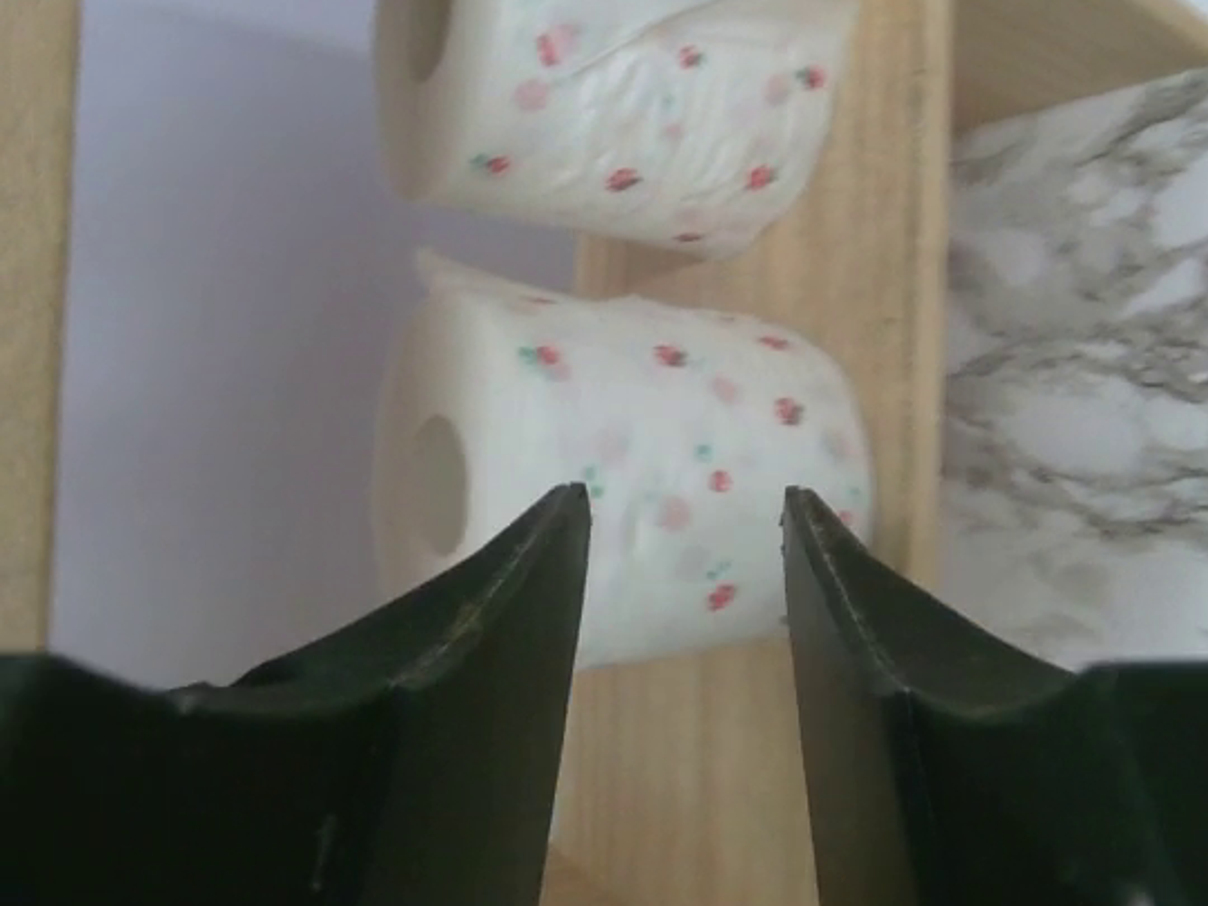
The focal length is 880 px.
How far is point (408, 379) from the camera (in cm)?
24.9
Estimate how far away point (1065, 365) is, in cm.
44.7
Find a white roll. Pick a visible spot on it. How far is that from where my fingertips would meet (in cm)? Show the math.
Where the fingertips would meet: at (684, 503), depth ≈ 14.9 cm
White roll: at (598, 63), depth ≈ 23.3 cm
Forward = object depth − fingertip depth = 23.3 − 14.9 = 8.4 cm
Right of the fingertips ≈ -2.7 cm
Down from the fingertips ≈ -10.7 cm
Total distance = √(forward² + right² + down²) = √(8.4² + (-2.7)² + (-10.7)²) = 13.9 cm
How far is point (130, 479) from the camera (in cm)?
39.0
